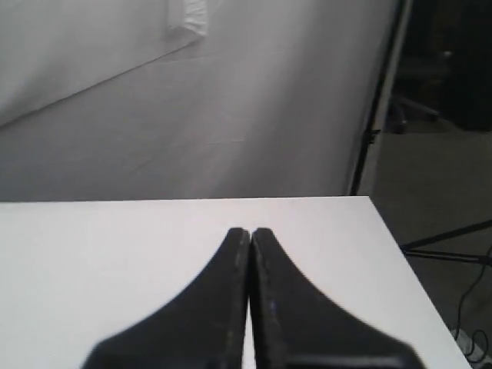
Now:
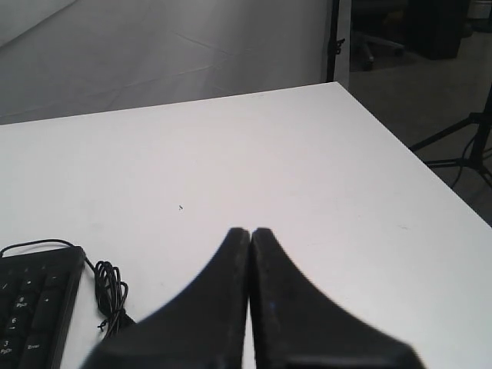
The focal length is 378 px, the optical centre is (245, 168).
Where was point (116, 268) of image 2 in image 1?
out of view
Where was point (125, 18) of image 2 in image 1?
[172, 89]
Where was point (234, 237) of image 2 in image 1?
on the gripper
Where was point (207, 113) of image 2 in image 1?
[238, 216]
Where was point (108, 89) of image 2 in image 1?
[146, 149]
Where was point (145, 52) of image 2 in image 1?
[186, 120]
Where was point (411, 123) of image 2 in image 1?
[438, 198]
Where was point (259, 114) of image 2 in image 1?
[287, 227]
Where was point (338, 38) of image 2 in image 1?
[374, 128]
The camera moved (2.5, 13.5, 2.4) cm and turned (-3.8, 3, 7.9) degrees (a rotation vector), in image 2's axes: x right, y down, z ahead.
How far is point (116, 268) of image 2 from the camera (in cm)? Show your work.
In image 1: out of view, so can't triangulate
Depth ≈ 36.1 cm
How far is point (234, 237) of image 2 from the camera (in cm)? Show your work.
In image 1: it moves with the camera, so can't triangulate
Depth ≈ 10.7 cm
